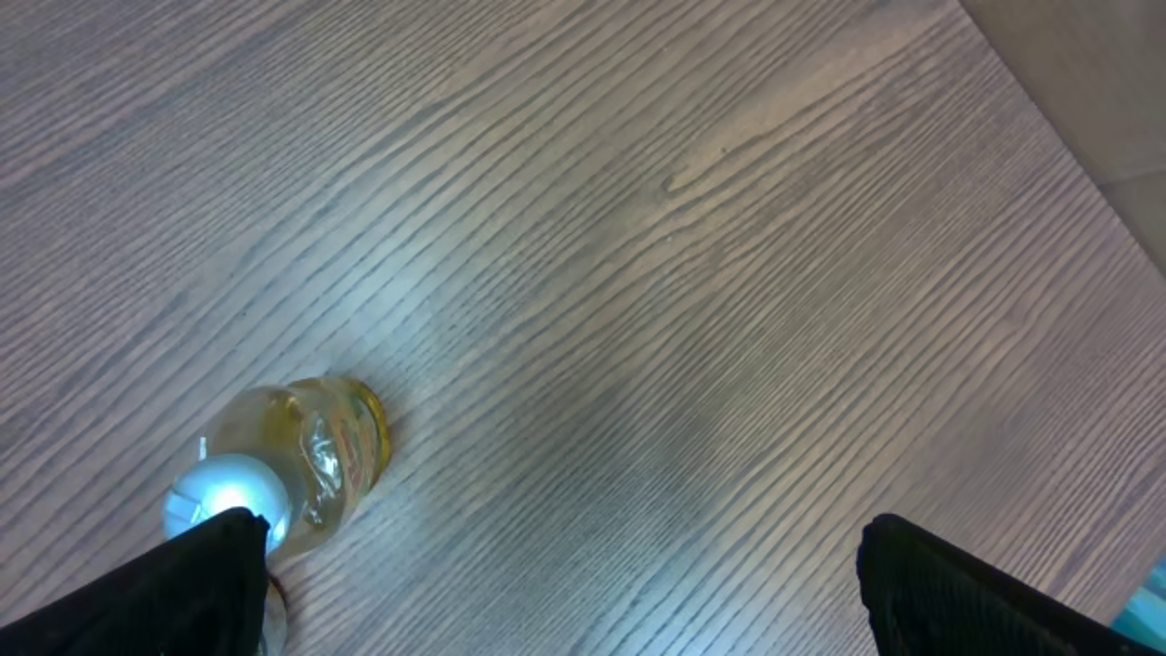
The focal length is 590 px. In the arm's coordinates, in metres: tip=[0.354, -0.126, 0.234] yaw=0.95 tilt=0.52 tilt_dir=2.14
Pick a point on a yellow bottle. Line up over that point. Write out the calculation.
Yellow bottle: at (299, 454)
Going straight down, the gripper lands at: (490, 410)
Gap right in the picture ~ -0.067 m
Gap up in the picture ~ -0.001 m
Picture right, in the arm's axes = (cos(yaw), sin(yaw)) = (cos(0.95), sin(0.95)) = (0.582, 0.813)
Picture up, in the arm's axes = (-sin(yaw), cos(yaw)) = (-0.813, 0.582)
Move = gap right * picture right + gap up * picture up = -0.067 * (0.582, 0.813) + (-0.001) * (-0.813, 0.582) = (-0.038, -0.055) m
Goal = tip + move = (0.354, -0.126) + (-0.038, -0.055) = (0.316, -0.181) m
Length of the move = sqrt((-0.038)**2 + (-0.055)**2) = 0.067 m
Lined up before moving (within 0.02 m)? 0.067 >= 0.02, so no
